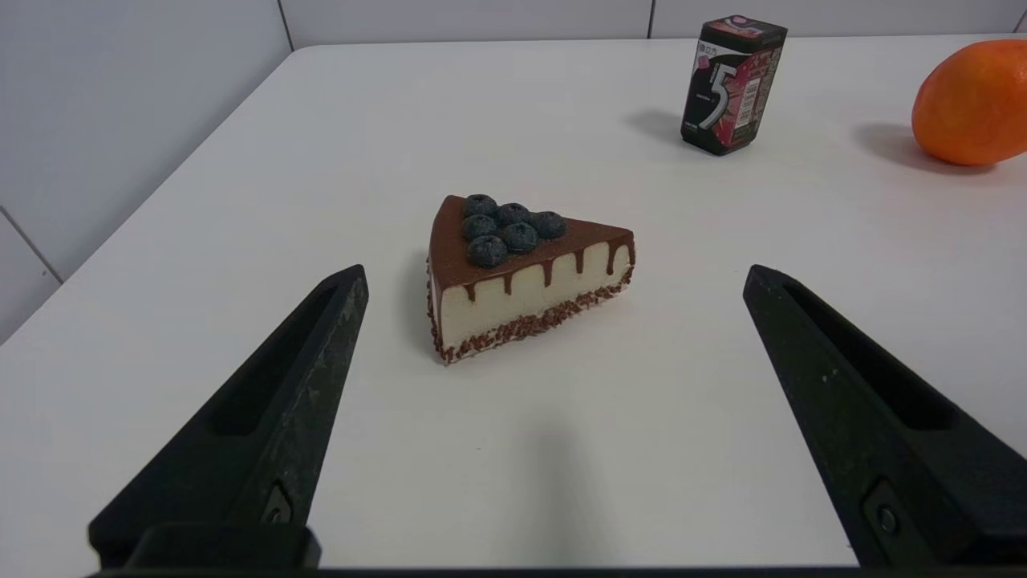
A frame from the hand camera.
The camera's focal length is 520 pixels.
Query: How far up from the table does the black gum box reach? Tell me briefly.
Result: I'd say 80 millimetres.
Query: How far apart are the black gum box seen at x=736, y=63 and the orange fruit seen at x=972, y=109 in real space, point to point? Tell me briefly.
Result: Approximately 145 millimetres.
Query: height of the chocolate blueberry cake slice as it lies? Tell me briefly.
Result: It stands 48 millimetres high.
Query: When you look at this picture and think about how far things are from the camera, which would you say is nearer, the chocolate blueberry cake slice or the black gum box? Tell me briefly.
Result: Pretty sure it's the chocolate blueberry cake slice.
